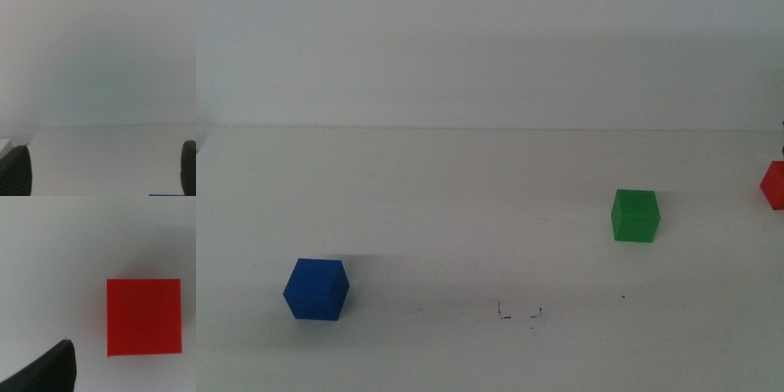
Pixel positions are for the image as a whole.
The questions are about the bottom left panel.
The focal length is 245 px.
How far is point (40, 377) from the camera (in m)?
0.082
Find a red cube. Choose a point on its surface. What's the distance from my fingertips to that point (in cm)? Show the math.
Where the fingertips would meet: pixel (148, 361), depth ~ 11.9 cm
Red cube: pixel (144, 317), depth ~ 15.2 cm
Ahead = object depth - fingertip depth = 15.2 - 11.9 = 3.3 cm
Right of the fingertips ~ -0.1 cm
Down from the fingertips ~ -1.8 cm
Distance = sqrt(ahead**2 + right**2 + down**2) = sqrt(3.3**2 + (-0.1)**2 + (-1.8)**2) = 3.8 cm
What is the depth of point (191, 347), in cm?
20.7
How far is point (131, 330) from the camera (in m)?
0.152
